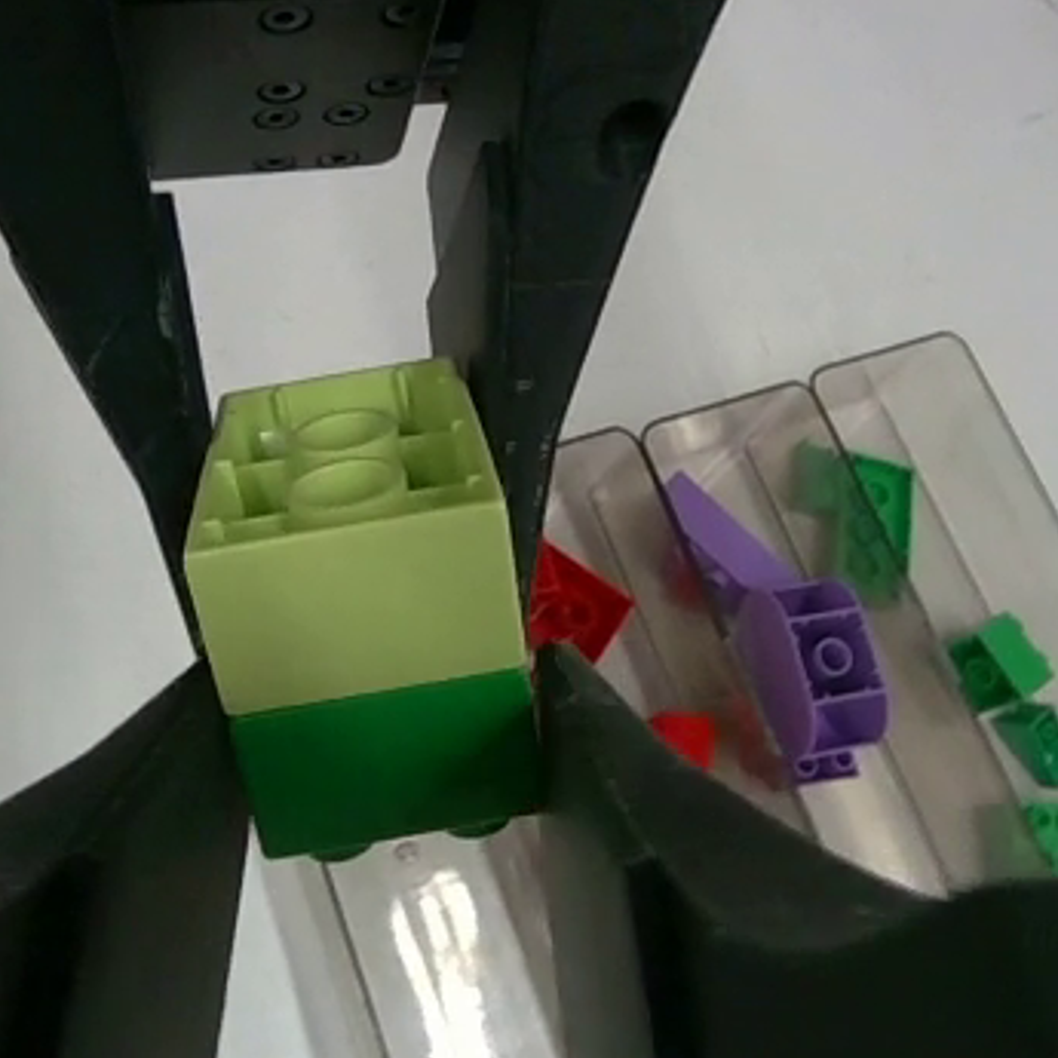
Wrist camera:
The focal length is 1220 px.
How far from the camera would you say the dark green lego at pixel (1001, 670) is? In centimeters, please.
48
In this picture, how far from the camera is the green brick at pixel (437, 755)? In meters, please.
0.13
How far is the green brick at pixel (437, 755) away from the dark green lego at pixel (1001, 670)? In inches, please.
17
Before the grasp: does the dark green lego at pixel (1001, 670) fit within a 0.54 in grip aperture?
no
